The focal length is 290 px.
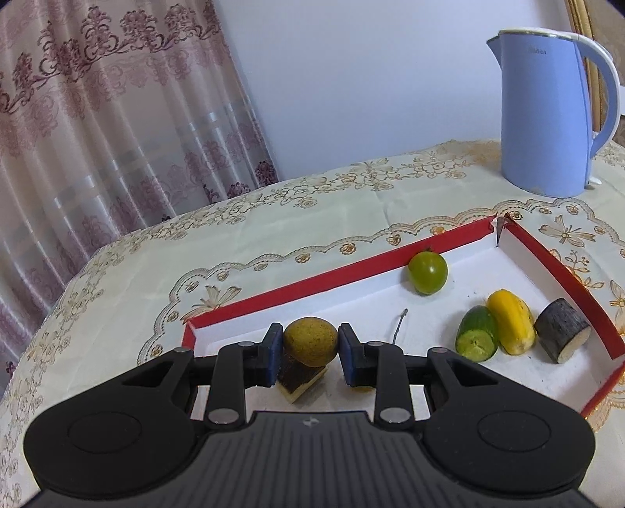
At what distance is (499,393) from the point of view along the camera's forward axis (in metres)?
0.061

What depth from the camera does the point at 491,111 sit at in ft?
2.829

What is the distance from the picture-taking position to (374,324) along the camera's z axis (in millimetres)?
232

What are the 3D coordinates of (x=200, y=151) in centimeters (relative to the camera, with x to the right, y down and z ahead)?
(-42.4, -41.9, 101.6)

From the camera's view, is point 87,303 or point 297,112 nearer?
point 87,303

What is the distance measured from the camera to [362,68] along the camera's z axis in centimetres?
90.6

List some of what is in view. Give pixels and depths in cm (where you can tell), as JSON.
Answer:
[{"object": "green tomato", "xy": [428, 272], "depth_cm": 22.5}, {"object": "yellow fruit", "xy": [511, 326], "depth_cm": 16.6}, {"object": "blue kettle", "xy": [547, 113]}, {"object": "red tray", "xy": [313, 283], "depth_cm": 25.3}, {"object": "brown longan", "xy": [311, 341], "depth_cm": 13.5}]

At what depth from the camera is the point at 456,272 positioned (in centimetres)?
24.7

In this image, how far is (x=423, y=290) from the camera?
23.1 centimetres

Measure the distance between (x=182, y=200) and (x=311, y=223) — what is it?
0.700 m

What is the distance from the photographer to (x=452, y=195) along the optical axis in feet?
1.177

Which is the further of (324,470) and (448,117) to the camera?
(448,117)

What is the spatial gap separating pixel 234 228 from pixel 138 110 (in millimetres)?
671

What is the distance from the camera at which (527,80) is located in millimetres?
240

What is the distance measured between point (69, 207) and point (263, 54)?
35.83 inches

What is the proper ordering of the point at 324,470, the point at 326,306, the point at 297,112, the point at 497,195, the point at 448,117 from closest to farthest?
1. the point at 324,470
2. the point at 326,306
3. the point at 497,195
4. the point at 448,117
5. the point at 297,112

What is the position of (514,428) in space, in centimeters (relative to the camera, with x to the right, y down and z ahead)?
(4.7, 3.9, 4.7)

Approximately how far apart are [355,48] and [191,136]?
2.280ft
